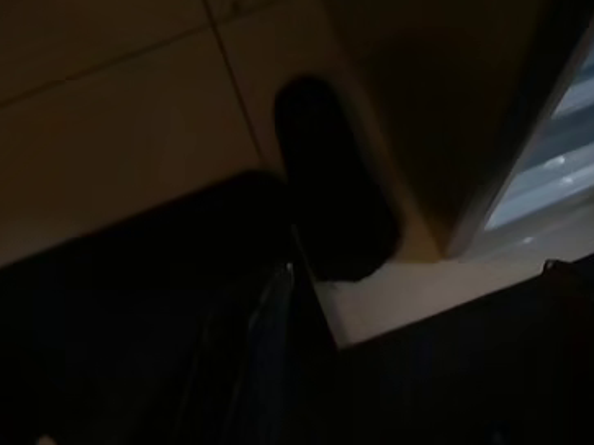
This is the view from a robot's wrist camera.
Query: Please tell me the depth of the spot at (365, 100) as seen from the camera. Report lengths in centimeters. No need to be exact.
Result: The range from the camera to the spot at (365, 100) is 65 centimeters.
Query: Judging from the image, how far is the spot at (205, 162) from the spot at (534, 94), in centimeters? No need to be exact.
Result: Measured in 3D, the distance from the spot at (205, 162) to the spot at (534, 94) is 45 centimeters.
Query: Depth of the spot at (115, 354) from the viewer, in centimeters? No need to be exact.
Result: The scene depth at the spot at (115, 354) is 64 centimeters.
